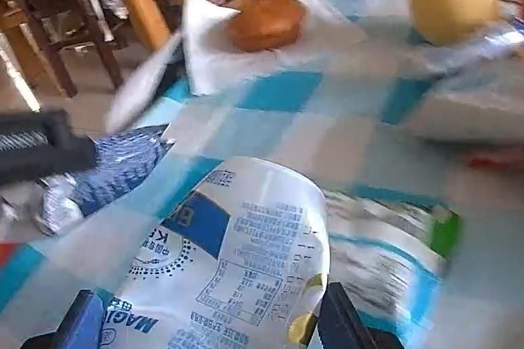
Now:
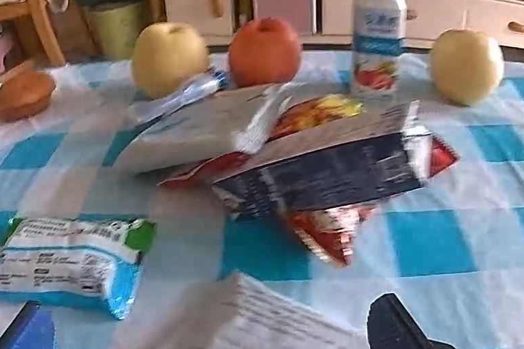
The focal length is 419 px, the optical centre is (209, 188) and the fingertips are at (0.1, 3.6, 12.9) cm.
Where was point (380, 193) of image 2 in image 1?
out of view
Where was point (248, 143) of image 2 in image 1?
out of view
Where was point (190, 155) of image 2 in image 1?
[520, 130]
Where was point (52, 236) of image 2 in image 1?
[328, 218]
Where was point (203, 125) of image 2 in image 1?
out of view
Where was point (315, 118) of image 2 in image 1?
out of view
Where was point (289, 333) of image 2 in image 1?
out of view
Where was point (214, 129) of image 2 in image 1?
out of view
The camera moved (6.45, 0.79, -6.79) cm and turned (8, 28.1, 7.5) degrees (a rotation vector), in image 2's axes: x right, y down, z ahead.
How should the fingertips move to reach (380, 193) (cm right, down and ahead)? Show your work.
Same point in image 1: out of view, so can't triangulate
Depth ≈ 21.0 cm
Right of the camera ≈ 9.1 cm
Down from the camera ≈ 0.3 cm
From the fingertips = (right, down, depth) − fingertips = (9.1, 0.3, 21.0) − (0.1, 3.6, 12.9) = (9.0, -3.3, 8.1) cm
Is that point where the fingertips would close? no
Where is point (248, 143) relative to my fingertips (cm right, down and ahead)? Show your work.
Same point in image 1: out of view, so can't triangulate
Depth ≈ 24.6 cm
Right of the camera = (x − centre x) × depth / focal length = (248 − 209) × 24.6 / 419 = 2.3 cm
Down from the camera = (y − centre y) × depth / focal length = (143 − 188) × 24.6 / 419 = -2.6 cm
From the fingertips = (right, down, depth) − fingertips = (2.3, -2.6, 24.6) − (0.1, 3.6, 12.9) = (2.2, -6.2, 11.7) cm
Is that point where the fingertips would close? no
